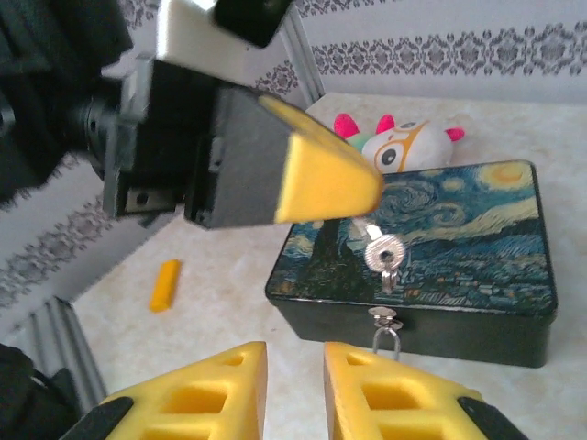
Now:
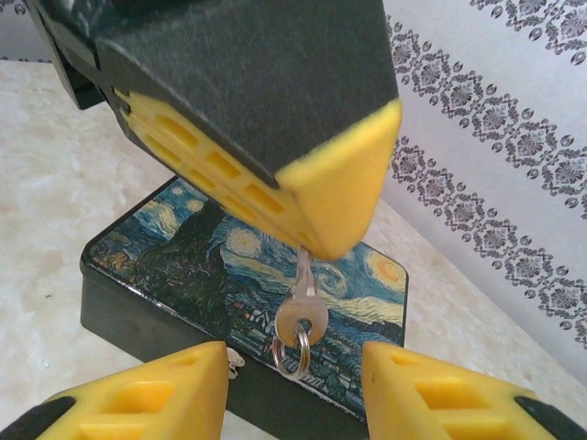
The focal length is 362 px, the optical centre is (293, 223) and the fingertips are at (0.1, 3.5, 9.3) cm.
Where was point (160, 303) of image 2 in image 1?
[321, 299]
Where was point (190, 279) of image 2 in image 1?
[333, 274]
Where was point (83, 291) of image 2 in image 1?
[282, 316]
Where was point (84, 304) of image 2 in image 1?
[289, 324]
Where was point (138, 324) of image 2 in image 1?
[324, 321]
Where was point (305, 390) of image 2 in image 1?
[450, 311]
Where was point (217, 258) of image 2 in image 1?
[347, 250]
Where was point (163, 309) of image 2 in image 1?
[324, 302]
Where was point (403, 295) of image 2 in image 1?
[531, 187]
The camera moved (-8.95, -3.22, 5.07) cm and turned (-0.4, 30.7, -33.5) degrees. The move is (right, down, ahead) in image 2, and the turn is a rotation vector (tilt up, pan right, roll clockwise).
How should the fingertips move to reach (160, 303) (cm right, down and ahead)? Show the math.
Match in image 1: (321, 299)
Lens distortion: small
With the camera's turn undone = (321, 299) rotated by (0.4, -30.7, 33.5) degrees = (70, 249)
Shift in x = 70 - 160 = -90 px
Pixels from centre = 70 - 293 = -223 px
Depth = (focal length * move right - pixels from centre * move ahead) / shift = (362 * (-8.95) - (-223) * 5.07) / (-90) = (-3239.9 - (-1130.61)) / (-90) = -2109.29 / (-90) = 23.4 cm
Right of the camera = (x - centre x) * depth / focal length = (160 - 293) * 23.4 / 362 = -8.6 cm
Down from the camera = (y - centre y) * depth / focal length = (303 - 223) * 23.4 / 362 = 5.2 cm
Offset = (right, down, depth) - fingertips = (-8.6, 5.2, 23.4) - (0.1, 3.5, 9.3) = (-8.7, 1.7, 14.1) cm
If I closed now, would that point be between the fingertips? no
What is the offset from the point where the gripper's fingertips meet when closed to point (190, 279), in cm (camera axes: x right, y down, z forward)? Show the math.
Match in image 1: (333, 274)
Lens distortion: small
With the camera's turn undone = (333, 274) rotated by (0.4, -30.7, 33.5) degrees = (101, 231)
Shift in x = 101 - 190 = -89 px
Pixels from centre = 101 - 293 = -192 px
Depth = (focal length * move right - pixels from centre * move ahead) / shift = (362 * (-8.95) - (-192) * 5.07) / (-89) = (-3239.9 - (-973.44)) / (-89) = -2266.46 / (-89) = 25.5 cm
Right of the camera = (x - centre x) * depth / focal length = (190 - 293) * 25.5 / 362 = -7.3 cm
Down from the camera = (y - centre y) * depth / focal length = (279 - 223) * 25.5 / 362 = 3.9 cm
Offset = (right, down, depth) - fingertips = (-7.3, 3.9, 25.5) - (0.1, 3.5, 9.3) = (-7.4, 0.4, 16.2) cm
If I closed now, would that point be between the fingertips? no
